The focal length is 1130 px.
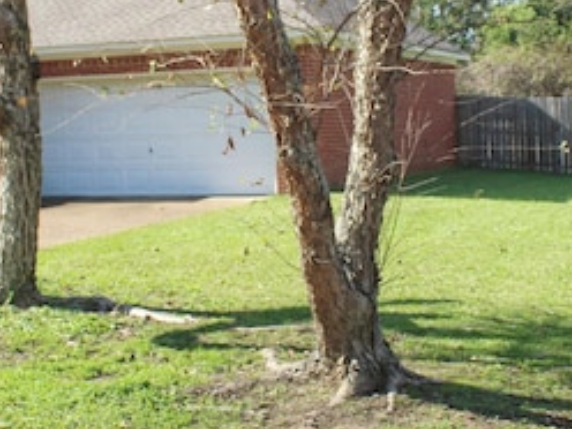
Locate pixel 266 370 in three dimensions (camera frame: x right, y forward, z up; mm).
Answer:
(-122, 7159, -975)

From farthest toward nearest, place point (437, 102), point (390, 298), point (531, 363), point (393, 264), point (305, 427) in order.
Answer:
point (437, 102), point (393, 264), point (390, 298), point (531, 363), point (305, 427)

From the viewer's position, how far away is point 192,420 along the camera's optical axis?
20.8 ft

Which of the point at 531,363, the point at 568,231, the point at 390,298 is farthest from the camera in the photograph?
the point at 568,231

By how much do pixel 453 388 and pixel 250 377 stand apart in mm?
1258

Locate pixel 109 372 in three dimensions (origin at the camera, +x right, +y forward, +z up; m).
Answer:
(-1.15, 7.44, -1.03)

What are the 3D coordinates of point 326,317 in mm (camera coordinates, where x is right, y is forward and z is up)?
(232, 6507, -585)

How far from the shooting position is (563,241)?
13.2 metres

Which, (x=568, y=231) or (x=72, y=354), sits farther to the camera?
(x=568, y=231)

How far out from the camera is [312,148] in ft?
20.2

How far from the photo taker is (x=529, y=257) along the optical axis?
12.0 metres

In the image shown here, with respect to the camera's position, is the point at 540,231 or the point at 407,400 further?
the point at 540,231

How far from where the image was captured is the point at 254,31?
5977mm

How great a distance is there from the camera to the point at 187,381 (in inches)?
281

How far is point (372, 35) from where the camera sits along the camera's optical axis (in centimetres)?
643

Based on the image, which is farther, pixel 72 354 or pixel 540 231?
pixel 540 231

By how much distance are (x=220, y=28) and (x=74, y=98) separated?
389 cm

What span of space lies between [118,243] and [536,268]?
17.0ft

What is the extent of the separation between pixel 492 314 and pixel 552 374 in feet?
6.22

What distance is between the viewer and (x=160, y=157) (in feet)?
65.2

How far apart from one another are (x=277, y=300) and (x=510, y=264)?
302 centimetres

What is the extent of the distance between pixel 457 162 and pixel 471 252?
13.5m

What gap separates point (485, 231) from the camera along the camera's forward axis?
14.1 metres
